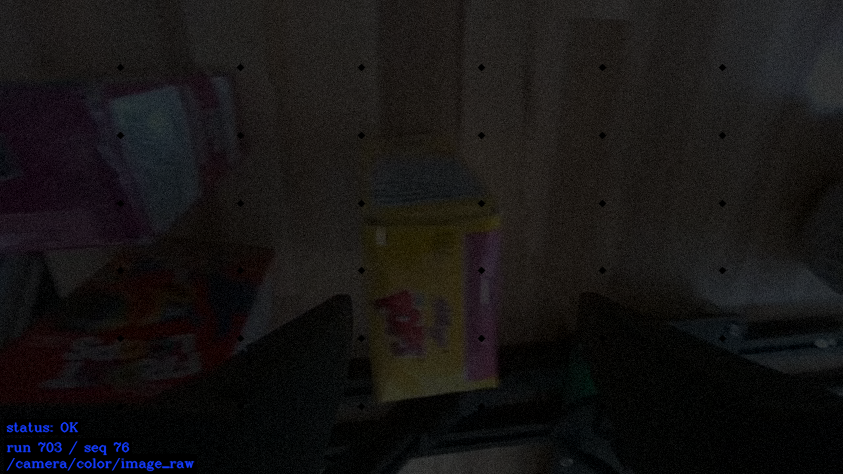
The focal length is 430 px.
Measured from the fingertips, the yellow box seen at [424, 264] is 22mm away.
